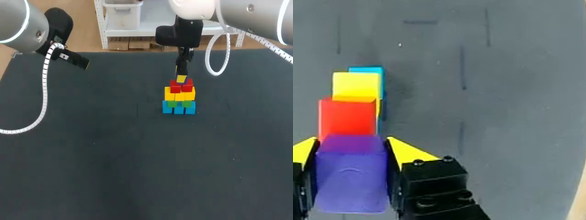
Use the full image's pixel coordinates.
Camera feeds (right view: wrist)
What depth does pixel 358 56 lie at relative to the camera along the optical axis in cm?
22.1

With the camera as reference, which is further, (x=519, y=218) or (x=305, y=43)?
(x=519, y=218)

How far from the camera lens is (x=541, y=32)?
260 mm

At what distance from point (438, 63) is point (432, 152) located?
0.314 ft

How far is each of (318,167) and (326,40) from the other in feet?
0.55

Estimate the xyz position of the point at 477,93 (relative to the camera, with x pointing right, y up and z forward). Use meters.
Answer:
(0.042, 0.016, 0.252)

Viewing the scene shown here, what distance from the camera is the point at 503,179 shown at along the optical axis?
0.906 feet

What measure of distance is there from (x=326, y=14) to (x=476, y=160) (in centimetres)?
23.3

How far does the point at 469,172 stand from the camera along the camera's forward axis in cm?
26.4

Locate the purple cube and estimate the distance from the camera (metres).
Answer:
[351,175], 0.096 metres

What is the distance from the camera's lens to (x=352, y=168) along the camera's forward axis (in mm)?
95

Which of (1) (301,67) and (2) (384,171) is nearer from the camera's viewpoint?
(2) (384,171)

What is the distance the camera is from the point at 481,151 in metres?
0.26

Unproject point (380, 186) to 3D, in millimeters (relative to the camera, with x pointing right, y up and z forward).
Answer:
(-25, -36, 102)

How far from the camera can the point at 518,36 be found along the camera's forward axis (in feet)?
0.83

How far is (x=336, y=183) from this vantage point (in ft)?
0.31

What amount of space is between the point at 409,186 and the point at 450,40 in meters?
0.19

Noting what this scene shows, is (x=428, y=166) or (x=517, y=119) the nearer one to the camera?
(x=428, y=166)
